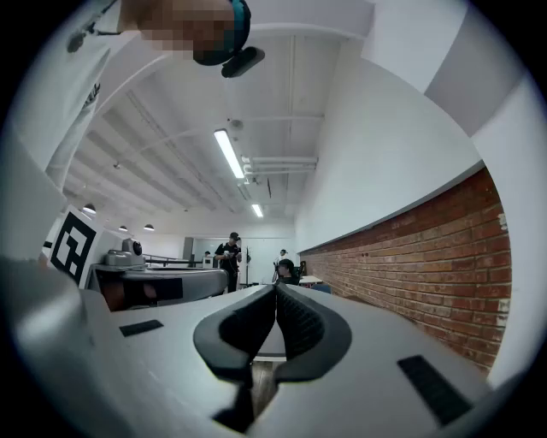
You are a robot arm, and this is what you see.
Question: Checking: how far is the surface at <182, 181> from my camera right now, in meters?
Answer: 3.812

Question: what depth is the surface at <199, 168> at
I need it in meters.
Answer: 3.207

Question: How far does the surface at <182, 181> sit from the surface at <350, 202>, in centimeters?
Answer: 491.0

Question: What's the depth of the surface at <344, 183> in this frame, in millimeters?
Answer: 1278

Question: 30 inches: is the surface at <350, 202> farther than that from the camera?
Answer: Yes.

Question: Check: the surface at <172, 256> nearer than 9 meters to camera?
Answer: Yes.

